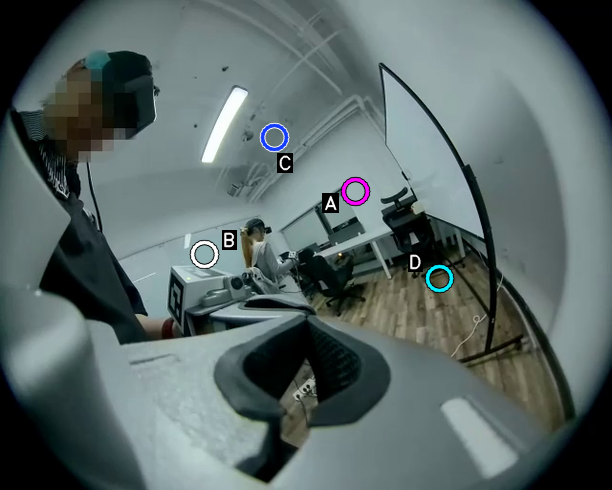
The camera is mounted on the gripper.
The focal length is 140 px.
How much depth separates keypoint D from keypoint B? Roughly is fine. 4 feet
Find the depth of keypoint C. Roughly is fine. 8 feet
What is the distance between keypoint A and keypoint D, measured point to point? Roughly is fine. 7 feet
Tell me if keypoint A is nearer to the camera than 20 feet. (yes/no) yes
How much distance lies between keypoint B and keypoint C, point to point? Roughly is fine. 9 feet
